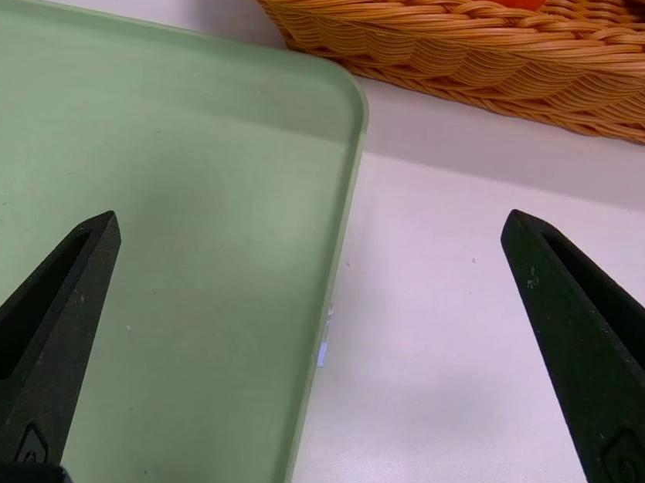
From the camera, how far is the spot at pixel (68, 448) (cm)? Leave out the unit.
20.5
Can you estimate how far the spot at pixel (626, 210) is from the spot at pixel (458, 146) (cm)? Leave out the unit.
9.1
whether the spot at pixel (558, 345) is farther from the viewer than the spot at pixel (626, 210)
no
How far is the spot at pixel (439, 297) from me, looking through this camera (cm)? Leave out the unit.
24.8
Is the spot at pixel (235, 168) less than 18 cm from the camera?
no
